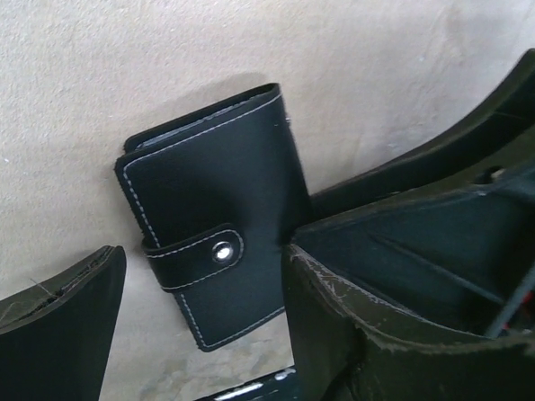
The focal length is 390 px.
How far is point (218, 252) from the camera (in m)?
0.162
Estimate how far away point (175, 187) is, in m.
0.152
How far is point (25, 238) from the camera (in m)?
0.150
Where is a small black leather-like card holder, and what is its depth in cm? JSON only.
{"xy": [209, 172], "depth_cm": 15.6}
